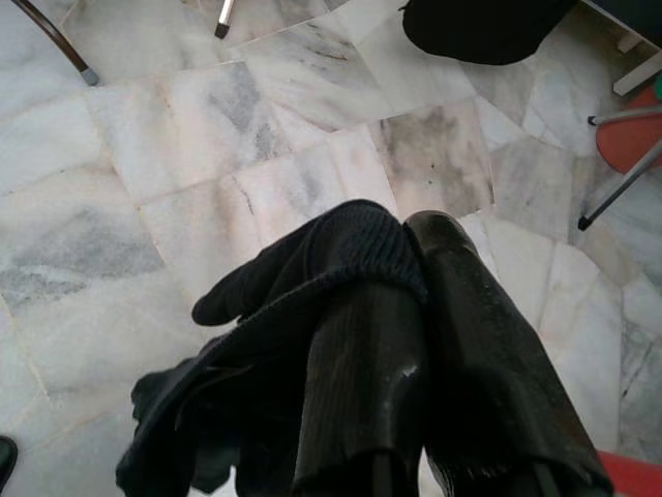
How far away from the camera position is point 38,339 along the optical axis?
67.8 cm

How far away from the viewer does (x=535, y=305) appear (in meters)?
1.009

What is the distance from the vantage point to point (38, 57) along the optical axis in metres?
0.823

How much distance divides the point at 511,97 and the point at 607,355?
2.456 feet

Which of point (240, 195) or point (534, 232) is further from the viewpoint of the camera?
point (534, 232)

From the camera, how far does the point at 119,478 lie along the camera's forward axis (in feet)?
0.419

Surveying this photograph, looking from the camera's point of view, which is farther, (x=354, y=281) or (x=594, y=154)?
(x=594, y=154)

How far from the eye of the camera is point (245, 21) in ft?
3.321

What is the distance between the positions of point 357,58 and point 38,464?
1.057 metres

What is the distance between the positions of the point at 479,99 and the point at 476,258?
1249 millimetres

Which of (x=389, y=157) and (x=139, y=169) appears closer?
(x=139, y=169)

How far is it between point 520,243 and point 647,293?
1.367 feet

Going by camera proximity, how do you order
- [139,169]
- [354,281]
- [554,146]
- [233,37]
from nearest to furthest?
[354,281]
[139,169]
[233,37]
[554,146]

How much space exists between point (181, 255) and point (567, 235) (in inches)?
38.30

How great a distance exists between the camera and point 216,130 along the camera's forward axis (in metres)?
0.894

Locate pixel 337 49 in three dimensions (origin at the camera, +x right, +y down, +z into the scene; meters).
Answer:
(0.013, -0.505, 1.078)

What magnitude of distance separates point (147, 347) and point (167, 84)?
0.547m

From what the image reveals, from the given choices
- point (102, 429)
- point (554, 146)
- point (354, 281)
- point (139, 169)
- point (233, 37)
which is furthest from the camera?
point (554, 146)

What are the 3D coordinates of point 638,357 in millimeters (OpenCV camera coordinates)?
(772, 282, 1060)

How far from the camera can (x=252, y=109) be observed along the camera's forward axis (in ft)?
3.078

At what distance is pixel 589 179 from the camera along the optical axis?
48.41 inches

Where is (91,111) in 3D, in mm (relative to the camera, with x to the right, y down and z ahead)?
(-474, -264, 822)

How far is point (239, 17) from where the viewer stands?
1010 millimetres
